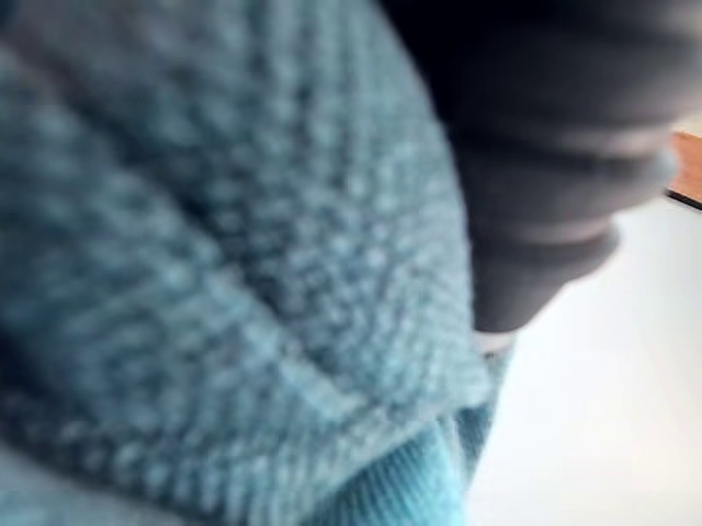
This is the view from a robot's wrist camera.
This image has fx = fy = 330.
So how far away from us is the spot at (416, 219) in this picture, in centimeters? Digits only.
6.1
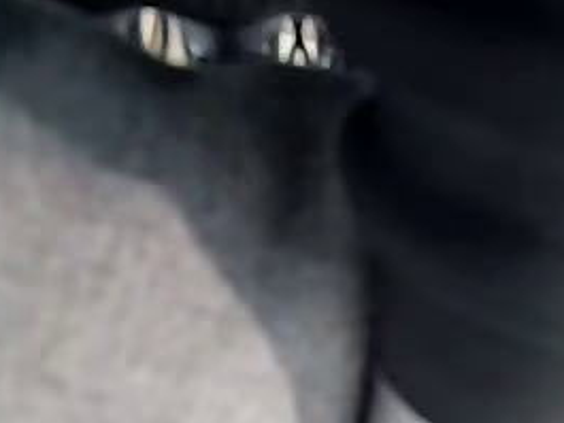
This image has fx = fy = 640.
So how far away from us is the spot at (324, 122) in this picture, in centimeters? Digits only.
8.7
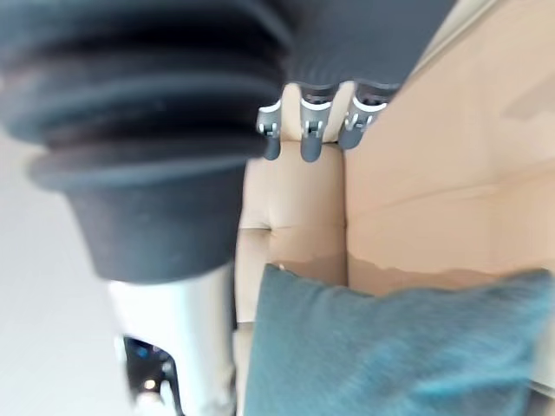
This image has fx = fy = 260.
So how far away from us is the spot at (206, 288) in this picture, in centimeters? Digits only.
6.6
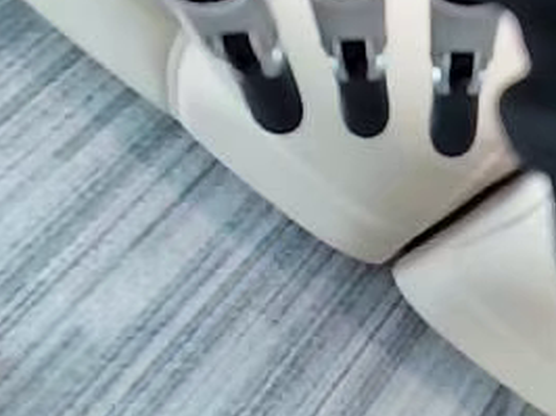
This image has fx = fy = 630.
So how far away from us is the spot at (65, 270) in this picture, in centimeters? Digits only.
58.6
